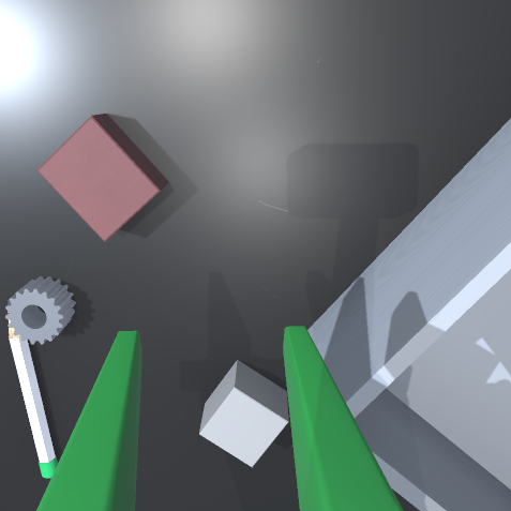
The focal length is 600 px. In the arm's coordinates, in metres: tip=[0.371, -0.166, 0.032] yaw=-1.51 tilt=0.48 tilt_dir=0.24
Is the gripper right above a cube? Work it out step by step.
Cube: pixel (244, 414)
Spot straight below the gripper: (234, 233)
Gap right in the image ≈ 0.004 m
Gap up in the image ≈ -0.070 m
Image right, in the arm's axes = (cos(yaw), sin(yaw)) = (cos(-1.51), sin(-1.51)) = (0.061, -0.998)
Image up, in the arm's axes = (-sin(yaw), cos(yaw)) = (0.998, 0.061)
Move = gap right × image right + gap up × image up = 0.004 × (0.061, -0.998) + (-0.070) × (0.998, 0.061) = (-0.070, -0.008) m
New position = tip + move = (0.371, -0.166) + (-0.070, -0.008) = (0.301, -0.174) m
Distance to move = √((-0.070)² + (-0.008)²) = 0.070 m
Lined up (within 0.02 m)? 0.070 ≥ 0.02, so no
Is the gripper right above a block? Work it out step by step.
Block: pixel (103, 175)
Spot straight below the gripper: (234, 233)
Gap right in the image ≈ -0.048 m
Gap up in the image ≈ 0.029 m
Image right, in the arm's axes = (cos(yaw), sin(yaw)) = (cos(-1.51), sin(-1.51)) = (0.061, -0.998)
Image up, in the arm's axes = (-sin(yaw), cos(yaw)) = (0.998, 0.061)
Move = gap right × image right + gap up × image up = -0.048 × (0.061, -0.998) + 0.029 × (0.998, 0.061) = (0.026, 0.050) m
New position = tip + move = (0.371, -0.166) + (0.026, 0.050) = (0.397, -0.116) m
Distance to move = √(0.026² + 0.050²) = 0.056 m
Lined up (within 0.02 m)? 0.056 ≥ 0.02, so no
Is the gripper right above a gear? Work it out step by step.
Gear: pixel (33, 316)
Spot straight below the gripper: (234, 233)
Gap right in the image ≈ -0.089 m
Gap up in the image ≈ -0.035 m
Image right, in the arm's axes = (cos(yaw), sin(yaw)) = (cos(-1.51), sin(-1.51)) = (0.061, -0.998)
Image up, in the arm's axes = (-sin(yaw), cos(yaw)) = (0.998, 0.061)
Move = gap right × image right + gap up × image up = -0.089 × (0.061, -0.998) + (-0.035) × (0.998, 0.061) = (-0.040, 0.087) m
New position = tip + move = (0.371, -0.166) + (-0.040, 0.087) = (0.331, -0.079) m
Distance to move = √((-0.040)² + 0.087²) = 0.096 m
Lined up (within 0.02 m)? 0.096 ≥ 0.02, so no
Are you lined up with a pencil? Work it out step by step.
Pencil: pixel (33, 403)
Spot straight below the gripper: (234, 233)
Gap right in the image ≈ -0.094 m
Gap up in the image ≈ -0.077 m
Image right, in the arm's axes = (cos(yaw), sin(yaw)) = (cos(-1.51), sin(-1.51)) = (0.061, -0.998)
Image up, in the arm's axes = (-sin(yaw), cos(yaw)) = (0.998, 0.061)
Move = gap right × image right + gap up × image up = -0.094 × (0.061, -0.998) + (-0.077) × (0.998, 0.061) = (-0.083, 0.089) m
New position = tip + move = (0.371, -0.166) + (-0.083, 0.089) = (0.288, -0.077) m
Distance to move = √((-0.083)² + 0.089²) = 0.122 m
Lined up (within 0.02 m)? 0.122 ≥ 0.02, so no
